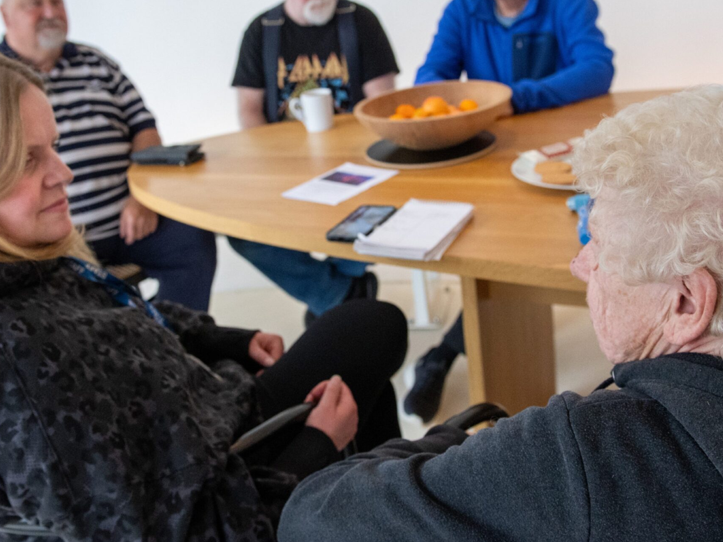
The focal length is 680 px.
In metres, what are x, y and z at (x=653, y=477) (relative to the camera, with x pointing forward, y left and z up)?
(0.55, -0.23, -0.16)

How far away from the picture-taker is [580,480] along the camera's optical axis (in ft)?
1.84

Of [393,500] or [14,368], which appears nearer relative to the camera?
[393,500]

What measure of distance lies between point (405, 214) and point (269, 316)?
5.75ft

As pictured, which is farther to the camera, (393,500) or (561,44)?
(561,44)

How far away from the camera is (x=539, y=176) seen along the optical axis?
1425 millimetres

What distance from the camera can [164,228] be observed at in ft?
7.44

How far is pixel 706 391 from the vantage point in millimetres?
579

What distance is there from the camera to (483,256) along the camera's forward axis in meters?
1.15

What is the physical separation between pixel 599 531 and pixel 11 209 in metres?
0.89

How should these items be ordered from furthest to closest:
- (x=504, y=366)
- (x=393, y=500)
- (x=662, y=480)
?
(x=504, y=366), (x=393, y=500), (x=662, y=480)

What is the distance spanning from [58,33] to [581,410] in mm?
2202

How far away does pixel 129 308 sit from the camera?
1.13 meters

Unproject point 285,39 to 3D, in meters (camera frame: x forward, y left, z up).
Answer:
(2.73, 0.31, 0.94)

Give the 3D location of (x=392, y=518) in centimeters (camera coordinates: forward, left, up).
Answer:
(67, -3, -24)

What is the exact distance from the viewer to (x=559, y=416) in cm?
60

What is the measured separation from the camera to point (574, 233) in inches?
46.4

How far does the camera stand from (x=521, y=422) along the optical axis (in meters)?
0.62

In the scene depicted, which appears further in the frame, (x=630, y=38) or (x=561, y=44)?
(x=630, y=38)

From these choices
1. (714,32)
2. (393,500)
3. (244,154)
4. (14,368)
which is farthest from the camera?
(714,32)

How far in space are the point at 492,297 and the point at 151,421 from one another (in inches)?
31.6

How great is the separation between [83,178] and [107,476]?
1.57m

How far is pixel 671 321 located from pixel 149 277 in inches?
75.7
